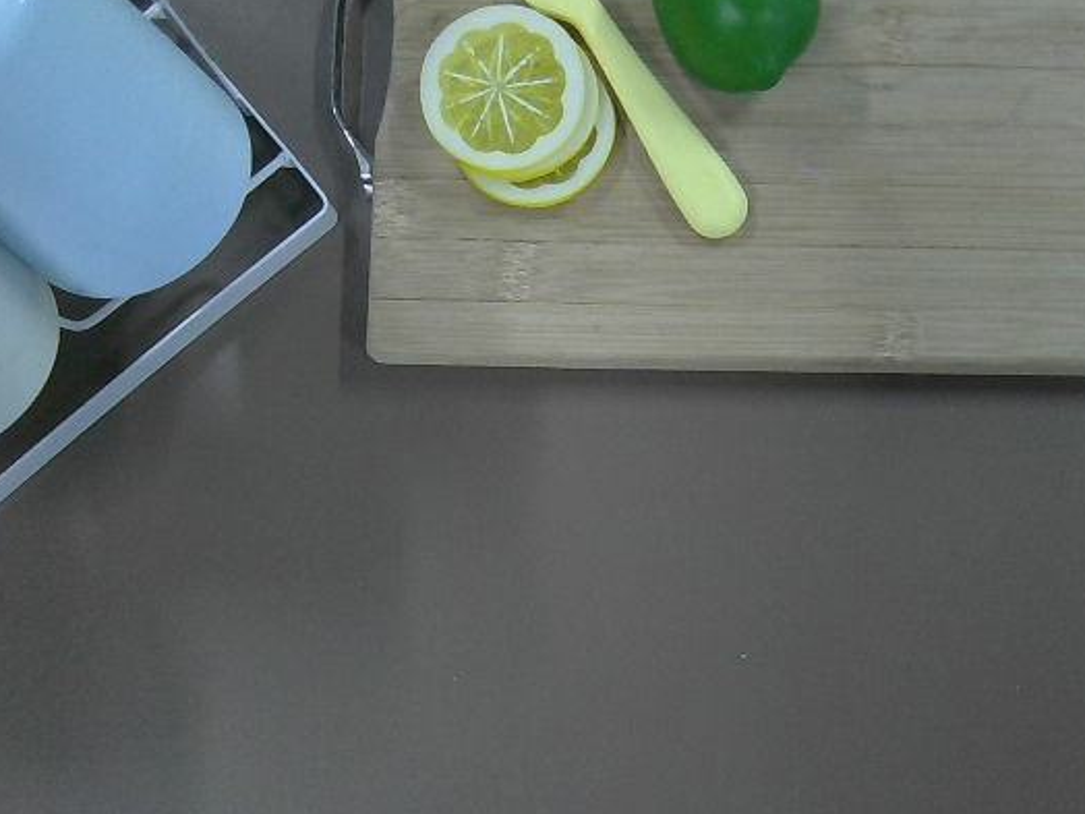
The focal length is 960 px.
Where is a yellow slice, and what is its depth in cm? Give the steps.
Location: (508, 85)
Endpoints: (444, 29), (569, 154)
Span in pixels = √((569 − 444)² + (154 − 29)²) = 177 px
Actual span ≈ 6.2 cm
Distance from the camera = focal length × actual span / span in pixels = 960 × 6.2 / 177 = 33.6 cm
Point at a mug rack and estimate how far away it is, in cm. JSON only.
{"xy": [119, 340], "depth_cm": 35.5}
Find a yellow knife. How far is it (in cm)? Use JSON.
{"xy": [702, 183], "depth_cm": 33.3}
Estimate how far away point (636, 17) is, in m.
0.348
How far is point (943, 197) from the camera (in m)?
0.340
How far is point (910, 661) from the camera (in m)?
0.340
